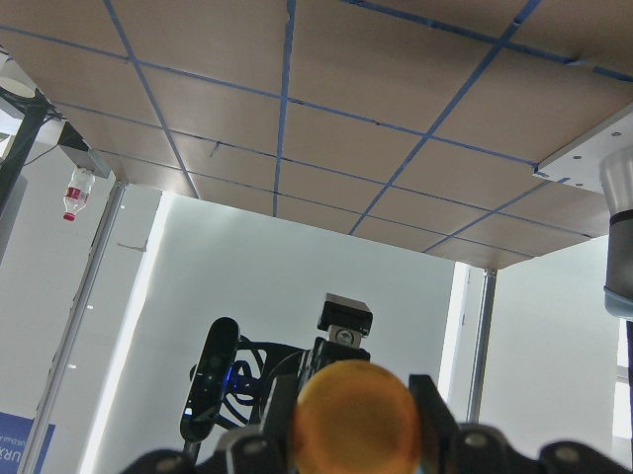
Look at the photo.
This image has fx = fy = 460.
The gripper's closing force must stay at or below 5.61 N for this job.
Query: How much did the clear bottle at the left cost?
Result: Can't tell from a photo.
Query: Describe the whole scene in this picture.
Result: The view looks upside down, with a brown tabletop marked by blue lines across the top and pale walls below it. A round orange object sits in front of the camera at the bottom, near dark gripper parts and a black mounted device. A small clear bottle with a red end is at the left, and a pale and grey cylindrical object is at the right edge.
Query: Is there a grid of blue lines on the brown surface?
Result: Yes, blue lines cross the brown surface in a grid.
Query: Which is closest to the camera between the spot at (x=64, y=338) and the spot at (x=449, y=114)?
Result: the spot at (x=449, y=114)
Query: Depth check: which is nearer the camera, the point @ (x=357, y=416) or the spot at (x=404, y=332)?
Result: Pretty sure it's the point @ (x=357, y=416).
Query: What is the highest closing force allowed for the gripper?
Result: The highest closing force allowed is 5.61 N.
